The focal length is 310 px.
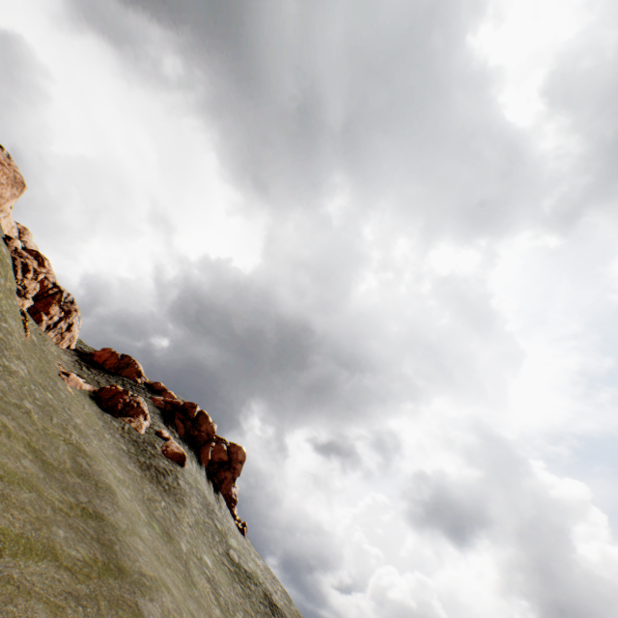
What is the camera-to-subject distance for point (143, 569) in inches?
490

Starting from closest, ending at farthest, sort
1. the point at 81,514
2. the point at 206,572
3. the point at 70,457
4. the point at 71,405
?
the point at 81,514, the point at 70,457, the point at 206,572, the point at 71,405

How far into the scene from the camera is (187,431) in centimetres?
4028

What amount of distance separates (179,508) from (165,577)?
12.6 metres

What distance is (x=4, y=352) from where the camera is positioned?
60.7 ft

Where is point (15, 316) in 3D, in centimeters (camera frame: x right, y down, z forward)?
(-2285, 56, 2409)

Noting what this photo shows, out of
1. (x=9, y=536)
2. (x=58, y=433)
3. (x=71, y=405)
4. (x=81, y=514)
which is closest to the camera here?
(x=9, y=536)

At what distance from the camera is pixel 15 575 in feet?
25.7

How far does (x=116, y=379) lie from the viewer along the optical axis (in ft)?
133

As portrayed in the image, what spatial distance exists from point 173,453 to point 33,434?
17.9 m

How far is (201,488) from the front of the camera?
32.2 meters

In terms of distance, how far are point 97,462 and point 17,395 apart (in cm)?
564

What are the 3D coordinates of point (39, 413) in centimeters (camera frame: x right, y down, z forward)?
(-1496, 581, 1712)

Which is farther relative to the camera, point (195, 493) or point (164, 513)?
point (195, 493)

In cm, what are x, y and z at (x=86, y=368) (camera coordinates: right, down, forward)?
(-2733, 729, 3794)

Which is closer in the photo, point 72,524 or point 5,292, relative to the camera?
point 72,524

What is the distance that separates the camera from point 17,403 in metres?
15.7

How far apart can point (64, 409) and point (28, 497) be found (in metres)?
12.6

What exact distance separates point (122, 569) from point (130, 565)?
69 centimetres

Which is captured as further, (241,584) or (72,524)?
(241,584)

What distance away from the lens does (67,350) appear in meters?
39.0

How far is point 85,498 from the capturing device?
13.8 metres

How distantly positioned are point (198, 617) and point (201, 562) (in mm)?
7476
